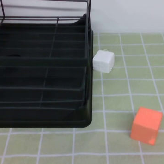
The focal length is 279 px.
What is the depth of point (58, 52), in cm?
58.1
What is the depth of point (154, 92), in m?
0.53
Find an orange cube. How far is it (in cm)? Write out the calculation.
Pixel: (147, 125)
Opposite edges: (141, 142), (151, 109)
Apparent span = √((151 - 141)² + (142 - 109)²) = 34 px
Real span ≈ 5.3 cm
Depth = focal length × real span / apparent span = 279 × 5.3 / 34 = 43.5 cm
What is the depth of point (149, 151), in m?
0.43
